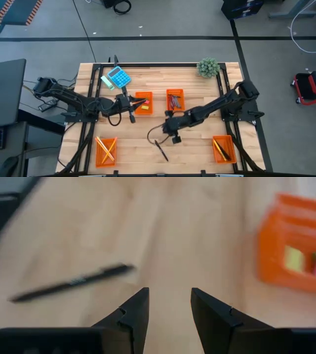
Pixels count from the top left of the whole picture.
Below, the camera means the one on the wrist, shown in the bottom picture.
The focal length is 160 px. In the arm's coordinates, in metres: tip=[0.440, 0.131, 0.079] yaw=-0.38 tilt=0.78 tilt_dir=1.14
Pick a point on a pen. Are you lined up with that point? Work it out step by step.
Pen: at (74, 282)
Going straight down, the gripper lands at: (161, 313)
Error right in the picture ~ -0.105 m
Error up in the picture ~ 0.033 m
Picture right, in the arm's axes = (cos(yaw), sin(yaw)) = (cos(-0.38), sin(-0.38)) = (0.929, -0.371)
Picture up, in the arm's axes = (-sin(yaw), cos(yaw)) = (0.371, 0.929)
Move = error right * picture right + error up * picture up = -0.105 * (0.929, -0.371) + 0.033 * (0.371, 0.929) = (-0.085, 0.070) m
Goal = tip + move = (0.440, 0.131) + (-0.085, 0.070) = (0.355, 0.201) m
Length of the move = sqrt((-0.085)**2 + 0.070**2) = 0.110 m
Lined up (within 0.02 m)? 0.110 >= 0.02, so no
